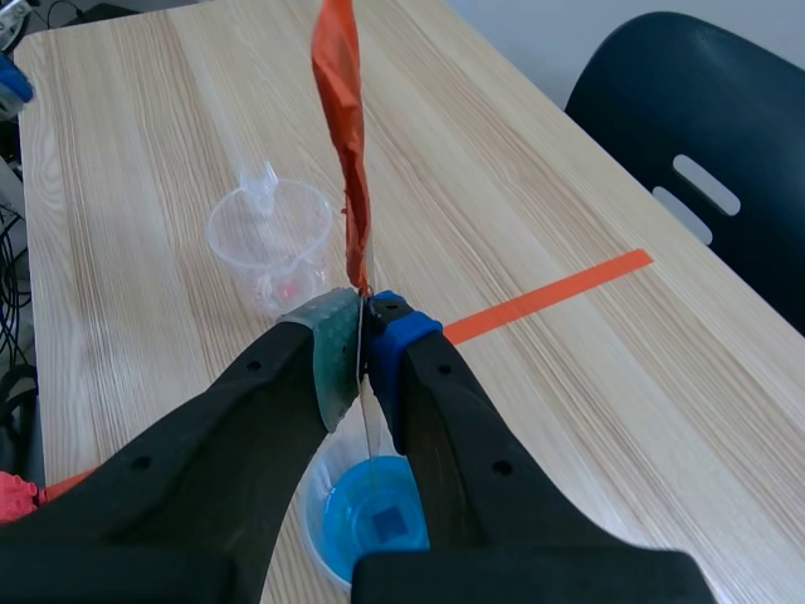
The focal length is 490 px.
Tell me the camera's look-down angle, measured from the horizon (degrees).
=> 56
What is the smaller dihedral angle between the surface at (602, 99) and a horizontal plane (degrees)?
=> 77
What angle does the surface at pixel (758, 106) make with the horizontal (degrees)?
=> 53
